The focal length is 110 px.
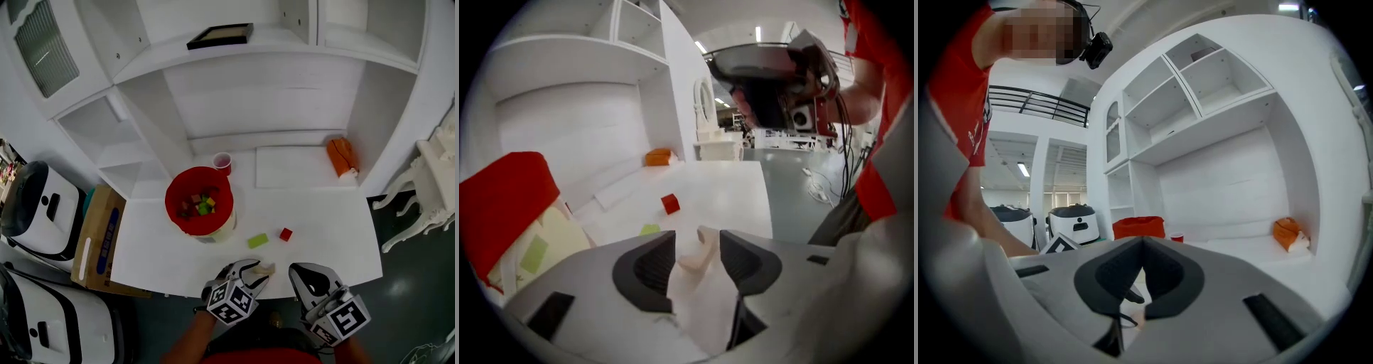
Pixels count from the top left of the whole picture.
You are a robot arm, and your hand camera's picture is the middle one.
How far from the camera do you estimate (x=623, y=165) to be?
470 millimetres

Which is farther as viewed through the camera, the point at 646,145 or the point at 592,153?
the point at 646,145

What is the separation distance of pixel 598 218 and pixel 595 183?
0.227 m

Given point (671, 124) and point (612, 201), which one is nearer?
point (612, 201)

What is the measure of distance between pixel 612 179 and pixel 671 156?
0.975ft

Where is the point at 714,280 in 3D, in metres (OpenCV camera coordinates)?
(0.030, 0.123, 0.105)

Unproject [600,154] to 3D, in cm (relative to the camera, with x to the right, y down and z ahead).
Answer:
(-37.8, -12.0, 37.1)

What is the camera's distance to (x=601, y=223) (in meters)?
0.206

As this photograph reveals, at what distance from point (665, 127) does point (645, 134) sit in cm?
13.9

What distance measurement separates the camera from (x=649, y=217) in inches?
8.62

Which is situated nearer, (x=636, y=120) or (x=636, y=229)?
(x=636, y=229)

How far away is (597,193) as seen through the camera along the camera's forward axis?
357 mm

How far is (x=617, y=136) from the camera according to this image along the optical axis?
422 millimetres

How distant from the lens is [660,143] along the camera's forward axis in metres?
0.548

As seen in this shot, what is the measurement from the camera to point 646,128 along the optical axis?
529mm

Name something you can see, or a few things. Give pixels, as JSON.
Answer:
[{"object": "beige block", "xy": [707, 251]}]

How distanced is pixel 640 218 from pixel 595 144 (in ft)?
1.272

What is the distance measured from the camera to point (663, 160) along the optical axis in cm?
50.4
